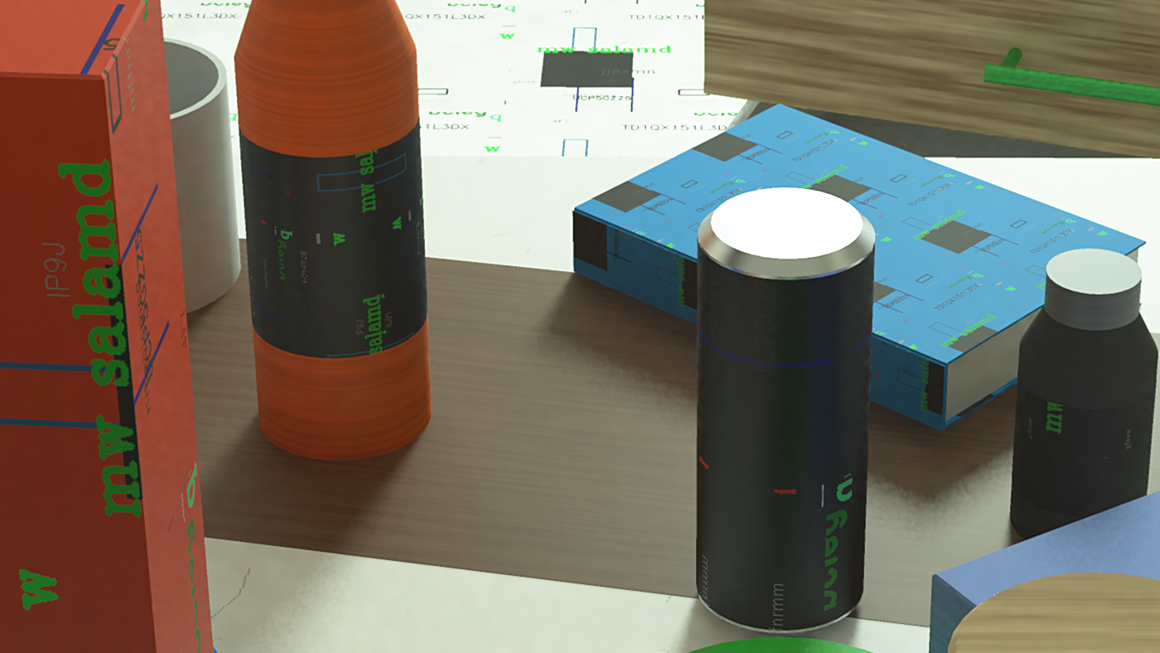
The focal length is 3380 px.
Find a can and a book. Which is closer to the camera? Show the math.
Can: pixel (783, 409), depth ≈ 101.0 cm
Book: pixel (927, 249), depth ≈ 122.0 cm
Compare the depths: 101.0 < 122.0
Answer: can
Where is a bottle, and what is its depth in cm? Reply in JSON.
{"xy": [1083, 395], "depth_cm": 106.4}
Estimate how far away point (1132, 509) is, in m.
1.010
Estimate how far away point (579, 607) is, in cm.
107.1
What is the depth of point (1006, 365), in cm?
118.3
